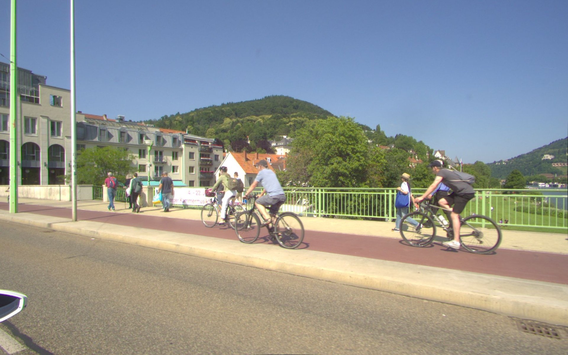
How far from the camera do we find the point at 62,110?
42.4 metres

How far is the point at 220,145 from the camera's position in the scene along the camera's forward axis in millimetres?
65784

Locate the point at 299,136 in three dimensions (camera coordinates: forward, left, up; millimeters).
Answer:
(38073, -1948, 5848)

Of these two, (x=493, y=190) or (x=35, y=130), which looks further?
(x=35, y=130)

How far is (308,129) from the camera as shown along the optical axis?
37492 millimetres

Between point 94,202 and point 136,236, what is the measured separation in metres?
13.4

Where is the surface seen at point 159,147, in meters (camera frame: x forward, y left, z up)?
(54.19, 23.35, 6.41)

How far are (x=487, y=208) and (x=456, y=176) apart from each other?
3.41 meters

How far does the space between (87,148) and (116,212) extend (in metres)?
41.4

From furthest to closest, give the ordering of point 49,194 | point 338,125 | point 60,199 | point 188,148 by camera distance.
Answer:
point 188,148 > point 338,125 > point 49,194 > point 60,199

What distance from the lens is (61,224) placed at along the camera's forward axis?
31.8 feet

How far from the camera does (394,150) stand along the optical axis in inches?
2411

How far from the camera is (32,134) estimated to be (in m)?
39.7

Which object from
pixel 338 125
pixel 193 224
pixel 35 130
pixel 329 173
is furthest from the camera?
pixel 35 130

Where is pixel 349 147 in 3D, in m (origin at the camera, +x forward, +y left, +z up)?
(31.11, -7.01, 3.65)

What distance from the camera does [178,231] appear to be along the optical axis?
7.97m

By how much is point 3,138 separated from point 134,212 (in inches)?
1540

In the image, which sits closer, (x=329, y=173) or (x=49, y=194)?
(x=49, y=194)

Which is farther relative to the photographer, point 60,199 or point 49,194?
point 49,194

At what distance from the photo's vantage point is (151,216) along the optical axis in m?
11.3

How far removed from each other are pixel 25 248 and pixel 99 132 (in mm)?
47765

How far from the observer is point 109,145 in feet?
141

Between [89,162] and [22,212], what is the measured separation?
3034cm
